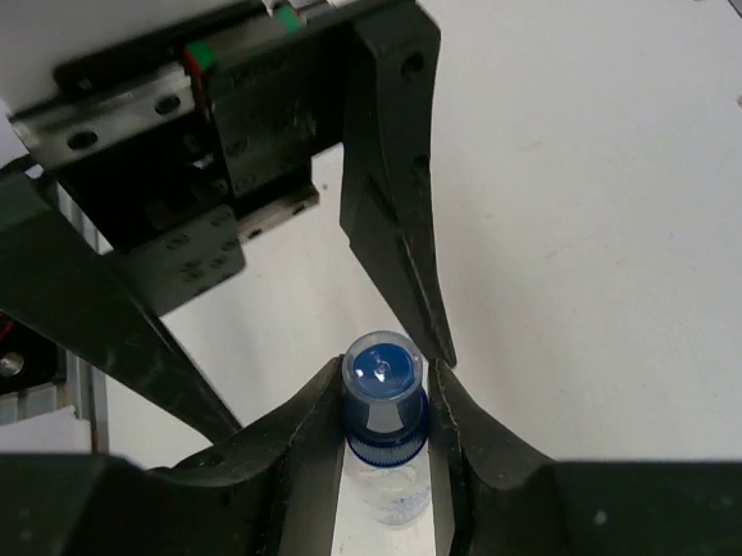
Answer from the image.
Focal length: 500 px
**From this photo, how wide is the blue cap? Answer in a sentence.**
My estimate is 18 mm.

